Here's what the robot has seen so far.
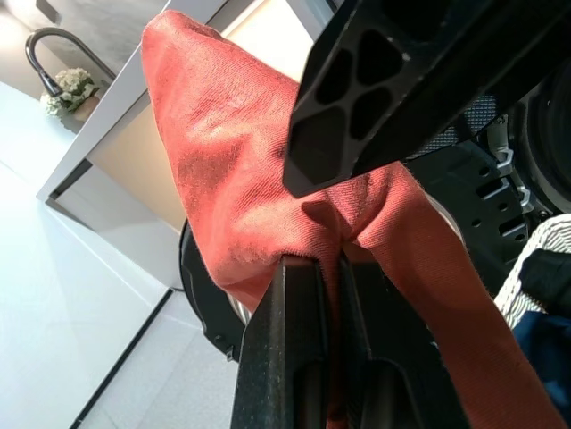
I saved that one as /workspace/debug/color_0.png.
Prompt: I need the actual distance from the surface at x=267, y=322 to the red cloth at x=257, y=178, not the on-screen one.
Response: around 0.042m

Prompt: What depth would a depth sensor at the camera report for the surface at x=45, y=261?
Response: around 1.459m

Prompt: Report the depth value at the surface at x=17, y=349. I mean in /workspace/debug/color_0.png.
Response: around 1.389m

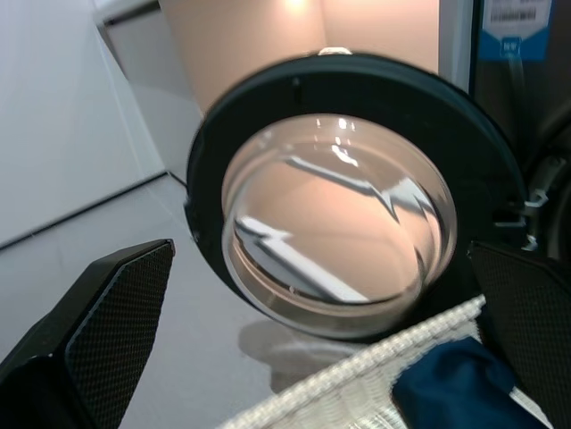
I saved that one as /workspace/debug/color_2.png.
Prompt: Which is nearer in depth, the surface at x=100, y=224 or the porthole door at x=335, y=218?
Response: the porthole door at x=335, y=218

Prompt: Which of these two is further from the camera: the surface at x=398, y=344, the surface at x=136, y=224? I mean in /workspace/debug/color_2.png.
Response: the surface at x=136, y=224

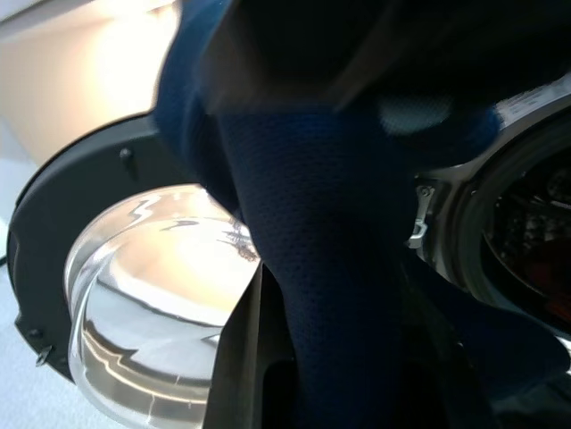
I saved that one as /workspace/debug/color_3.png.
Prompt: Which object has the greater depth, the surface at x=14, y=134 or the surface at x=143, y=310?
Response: the surface at x=14, y=134

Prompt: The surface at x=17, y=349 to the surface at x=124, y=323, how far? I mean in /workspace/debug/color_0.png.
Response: around 0.412m

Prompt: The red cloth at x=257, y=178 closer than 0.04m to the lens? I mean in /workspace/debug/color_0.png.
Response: no

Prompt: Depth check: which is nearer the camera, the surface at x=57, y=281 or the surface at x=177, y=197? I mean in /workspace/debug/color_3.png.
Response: the surface at x=177, y=197

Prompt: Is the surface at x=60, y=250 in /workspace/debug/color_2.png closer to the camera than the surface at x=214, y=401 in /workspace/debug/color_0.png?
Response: no

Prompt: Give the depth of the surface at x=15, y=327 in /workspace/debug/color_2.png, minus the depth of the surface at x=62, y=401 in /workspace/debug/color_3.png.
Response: 0.241m

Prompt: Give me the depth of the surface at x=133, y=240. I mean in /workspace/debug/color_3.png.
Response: around 0.304m

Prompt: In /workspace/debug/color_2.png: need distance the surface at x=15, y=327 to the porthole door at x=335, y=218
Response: around 1.199m

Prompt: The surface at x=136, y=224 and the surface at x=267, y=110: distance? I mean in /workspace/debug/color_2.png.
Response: around 1.263m

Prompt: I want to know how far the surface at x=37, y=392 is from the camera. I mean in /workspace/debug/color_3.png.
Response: around 0.892m

